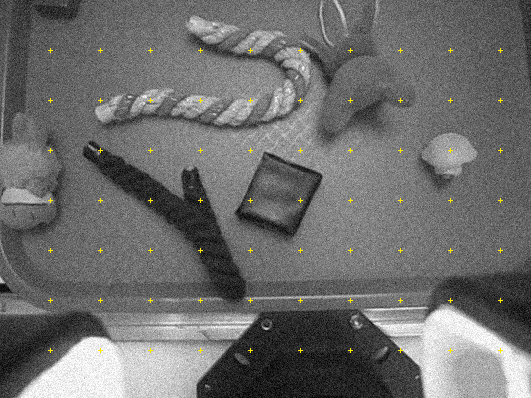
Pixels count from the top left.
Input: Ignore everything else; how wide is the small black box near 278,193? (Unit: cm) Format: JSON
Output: {"answer_cm": 4.3}
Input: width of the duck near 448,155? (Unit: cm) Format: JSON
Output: {"answer_cm": 3.4}
